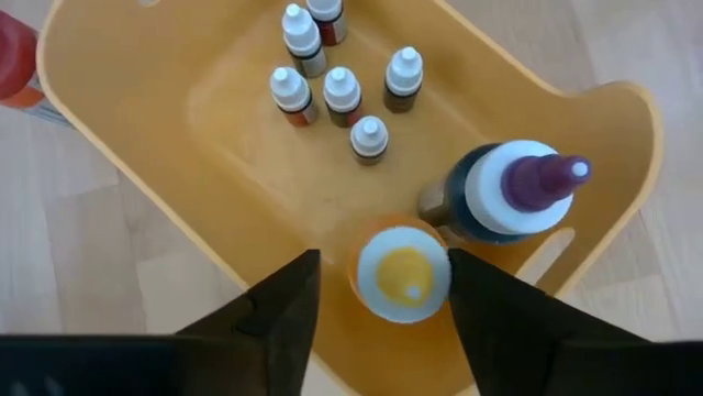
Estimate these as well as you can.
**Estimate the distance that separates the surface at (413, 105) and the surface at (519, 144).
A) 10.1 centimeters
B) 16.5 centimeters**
A

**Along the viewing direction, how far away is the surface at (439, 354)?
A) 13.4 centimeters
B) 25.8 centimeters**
A

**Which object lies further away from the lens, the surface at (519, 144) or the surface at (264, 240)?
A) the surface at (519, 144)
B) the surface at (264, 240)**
B

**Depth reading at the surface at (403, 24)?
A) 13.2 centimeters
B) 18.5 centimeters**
B

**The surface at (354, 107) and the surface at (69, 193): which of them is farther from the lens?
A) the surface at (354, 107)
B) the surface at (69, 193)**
B

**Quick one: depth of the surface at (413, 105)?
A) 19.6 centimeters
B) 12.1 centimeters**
A

